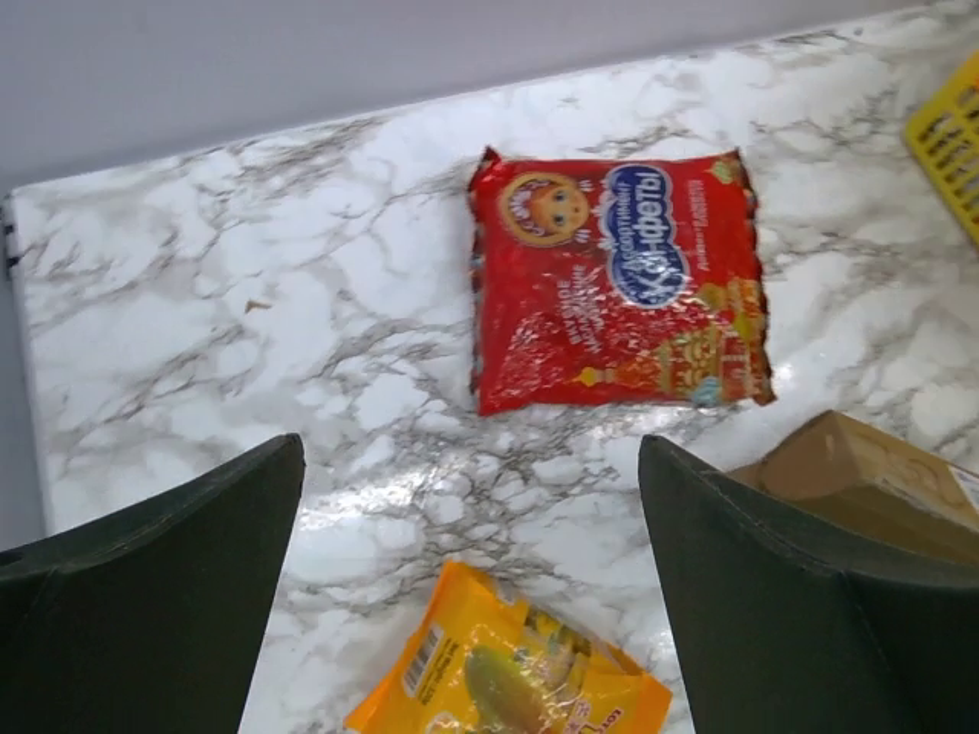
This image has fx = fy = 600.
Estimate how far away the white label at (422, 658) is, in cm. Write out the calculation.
Actual size ≈ 4.3 cm
Edge pixels: (406, 691), (438, 628)
Size in pixels = √((438 − 406)² + (691 − 628)²) = 71 px
Depth = focal length × actual size / size in pixels = 600 × 4.3 / 71 = 36.3 cm
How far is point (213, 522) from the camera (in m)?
0.103
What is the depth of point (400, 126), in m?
0.525
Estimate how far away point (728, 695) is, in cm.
9.4
